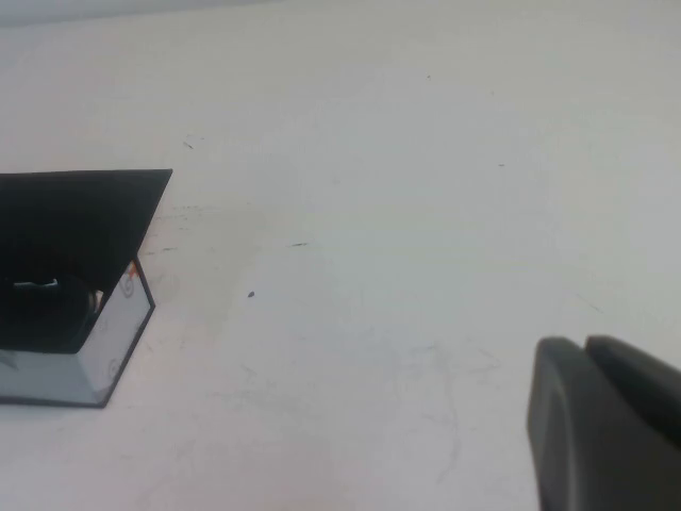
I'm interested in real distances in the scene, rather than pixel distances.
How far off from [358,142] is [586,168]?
0.159 m

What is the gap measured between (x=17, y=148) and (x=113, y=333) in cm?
27.0

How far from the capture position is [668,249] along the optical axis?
0.353 meters

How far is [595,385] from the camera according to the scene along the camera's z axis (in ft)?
0.308

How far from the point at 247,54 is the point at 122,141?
0.176 meters

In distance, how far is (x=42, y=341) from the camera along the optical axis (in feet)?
0.940

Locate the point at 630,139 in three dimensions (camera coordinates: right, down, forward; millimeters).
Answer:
(205, -84, 444)

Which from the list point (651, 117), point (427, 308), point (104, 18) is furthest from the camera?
point (104, 18)

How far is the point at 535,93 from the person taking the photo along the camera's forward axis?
0.509 m

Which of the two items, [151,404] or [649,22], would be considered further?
[649,22]

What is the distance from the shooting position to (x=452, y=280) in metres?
0.349

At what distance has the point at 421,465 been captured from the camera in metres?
0.264

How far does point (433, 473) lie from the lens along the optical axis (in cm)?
26.1

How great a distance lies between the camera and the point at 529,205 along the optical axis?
0.395 m

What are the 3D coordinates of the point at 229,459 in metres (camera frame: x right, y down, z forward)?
(-0.044, 0.084, 0.274)

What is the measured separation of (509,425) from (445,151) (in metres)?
0.231

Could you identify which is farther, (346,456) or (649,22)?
(649,22)

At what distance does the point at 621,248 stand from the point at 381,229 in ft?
0.443

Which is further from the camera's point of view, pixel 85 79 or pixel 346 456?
pixel 85 79

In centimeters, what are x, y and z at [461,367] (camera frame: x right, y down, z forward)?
(6.1, 4.9, 30.2)

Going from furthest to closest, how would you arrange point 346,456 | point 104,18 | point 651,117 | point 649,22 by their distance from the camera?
point 104,18 > point 649,22 > point 651,117 > point 346,456

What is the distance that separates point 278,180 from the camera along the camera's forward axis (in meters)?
0.443

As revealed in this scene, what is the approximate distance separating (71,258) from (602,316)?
10.48 inches
